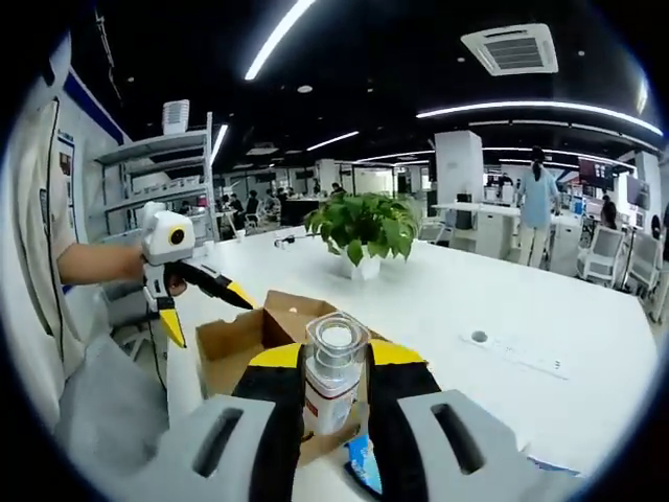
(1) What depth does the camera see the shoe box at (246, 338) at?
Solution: 40.3cm.
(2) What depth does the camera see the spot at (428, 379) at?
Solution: 6.8cm.
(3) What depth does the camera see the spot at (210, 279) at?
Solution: 27.5cm.
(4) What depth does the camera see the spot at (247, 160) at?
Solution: 574.6cm.
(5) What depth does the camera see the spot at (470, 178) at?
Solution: 436.4cm.
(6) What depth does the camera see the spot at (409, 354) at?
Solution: 8.9cm.
